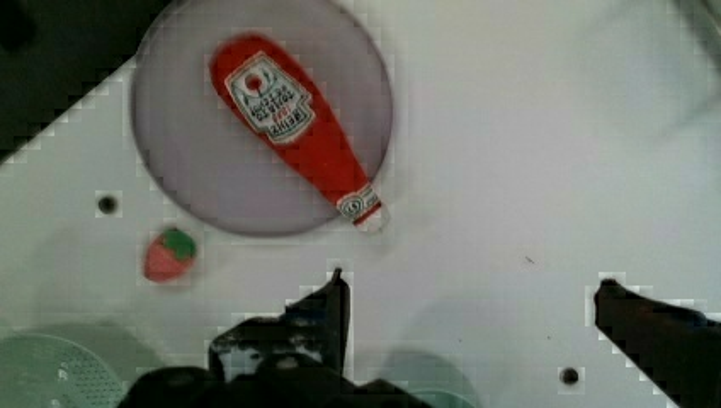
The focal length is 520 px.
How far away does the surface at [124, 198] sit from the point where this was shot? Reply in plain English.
The estimated depth of the surface at [124, 198] from the camera is 482 mm.
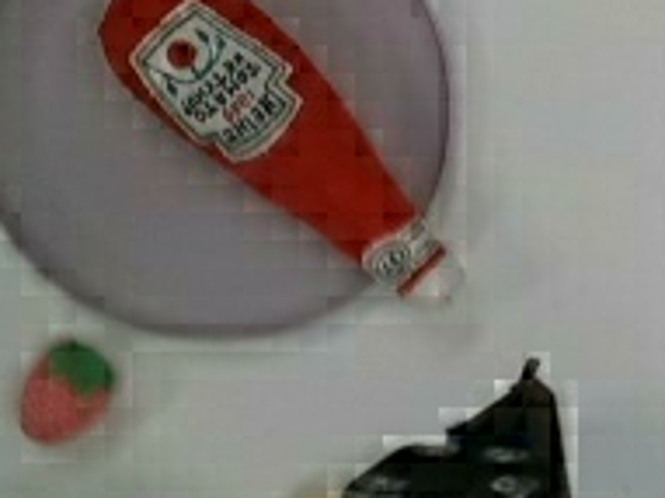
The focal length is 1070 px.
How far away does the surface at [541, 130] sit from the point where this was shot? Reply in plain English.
The estimated depth of the surface at [541, 130] from the camera is 551 mm.
